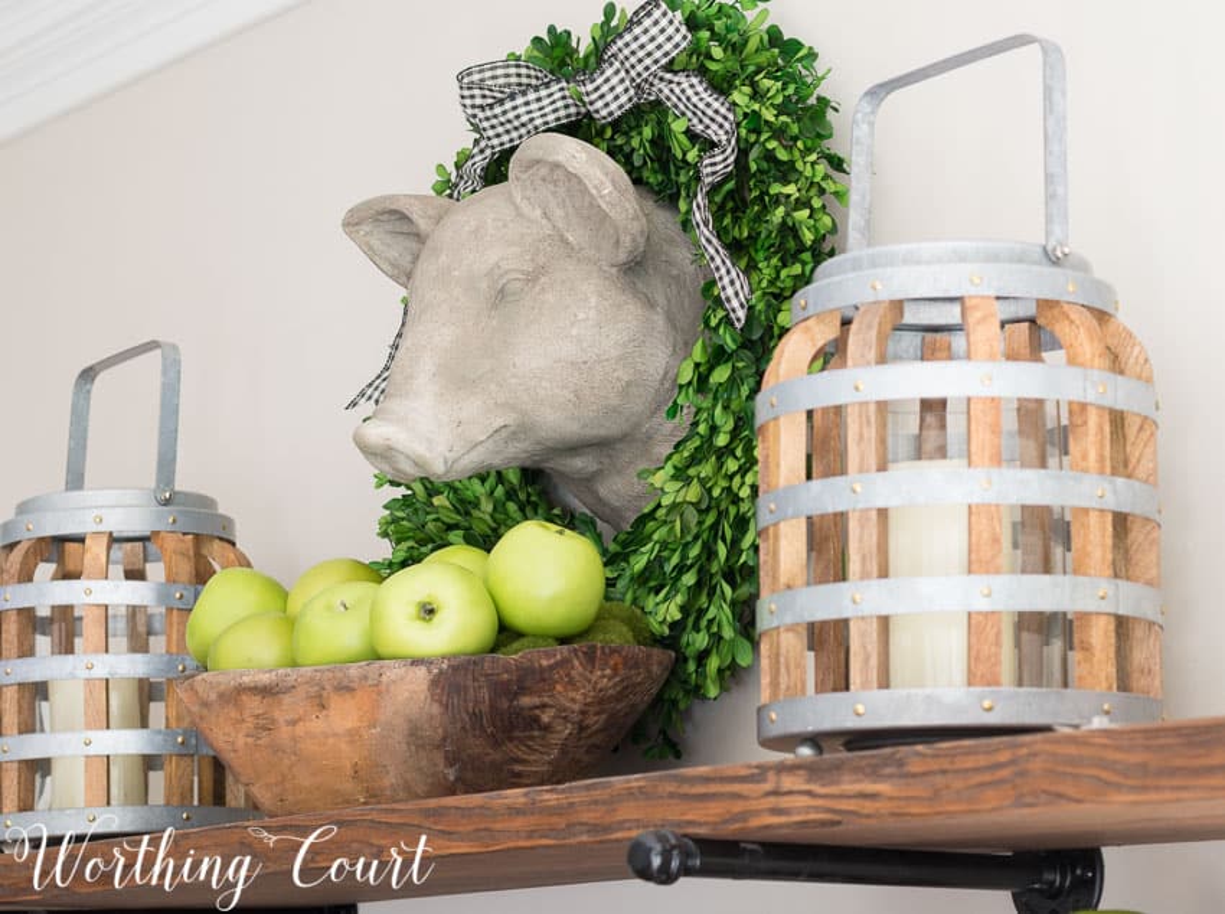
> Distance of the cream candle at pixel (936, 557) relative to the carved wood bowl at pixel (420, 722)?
42 cm.
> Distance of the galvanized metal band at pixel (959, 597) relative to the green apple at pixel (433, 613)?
43 cm.
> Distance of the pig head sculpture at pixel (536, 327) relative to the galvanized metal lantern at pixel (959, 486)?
51 cm.
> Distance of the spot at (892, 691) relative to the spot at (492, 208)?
64 cm.
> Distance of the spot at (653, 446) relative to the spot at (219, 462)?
74 cm.
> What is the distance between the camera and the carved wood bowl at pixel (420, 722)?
178 cm.
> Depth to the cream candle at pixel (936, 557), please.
153 cm.
